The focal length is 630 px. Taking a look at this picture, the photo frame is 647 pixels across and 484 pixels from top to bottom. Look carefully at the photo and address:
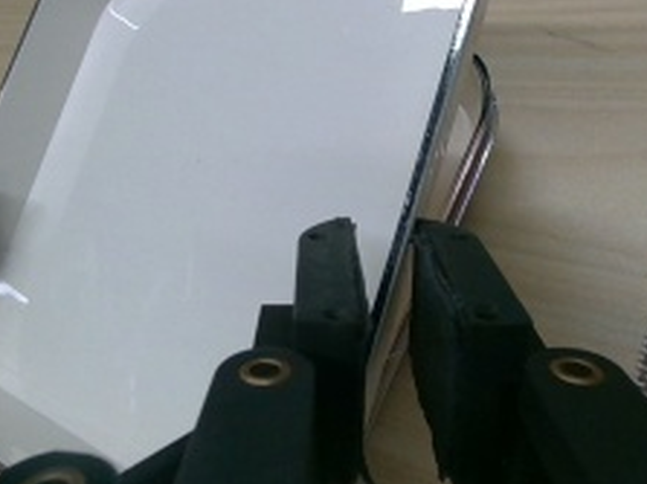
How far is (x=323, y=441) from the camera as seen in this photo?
7.6 centimetres

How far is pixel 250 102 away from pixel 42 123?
7.4cm

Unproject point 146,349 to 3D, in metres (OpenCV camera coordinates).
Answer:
(-0.045, 0.027, 0.162)

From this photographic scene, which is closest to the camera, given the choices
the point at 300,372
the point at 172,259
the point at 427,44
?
the point at 300,372

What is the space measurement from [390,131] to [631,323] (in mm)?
71

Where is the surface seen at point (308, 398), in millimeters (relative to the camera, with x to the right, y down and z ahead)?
(-1, 16, 65)

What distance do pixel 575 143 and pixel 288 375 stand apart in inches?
5.28

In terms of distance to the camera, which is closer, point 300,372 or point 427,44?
point 300,372

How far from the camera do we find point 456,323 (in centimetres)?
7.5

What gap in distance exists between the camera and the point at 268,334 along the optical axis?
0.08 m

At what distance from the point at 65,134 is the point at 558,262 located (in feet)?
0.49

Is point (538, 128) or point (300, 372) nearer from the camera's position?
point (300, 372)

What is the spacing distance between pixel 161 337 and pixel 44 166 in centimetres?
7.5

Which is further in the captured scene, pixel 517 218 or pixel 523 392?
pixel 517 218

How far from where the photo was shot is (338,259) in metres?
0.09

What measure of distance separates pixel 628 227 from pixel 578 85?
0.05m

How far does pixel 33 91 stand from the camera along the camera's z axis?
195 mm

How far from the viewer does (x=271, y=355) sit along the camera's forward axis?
72 mm

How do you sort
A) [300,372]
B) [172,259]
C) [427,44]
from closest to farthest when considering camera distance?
[300,372]
[427,44]
[172,259]

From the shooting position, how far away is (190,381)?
14.9 cm

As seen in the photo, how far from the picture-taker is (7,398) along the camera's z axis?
0.567 ft

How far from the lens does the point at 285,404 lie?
6.4cm

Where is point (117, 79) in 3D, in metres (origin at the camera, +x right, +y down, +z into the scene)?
(-0.064, -0.050, 0.194)
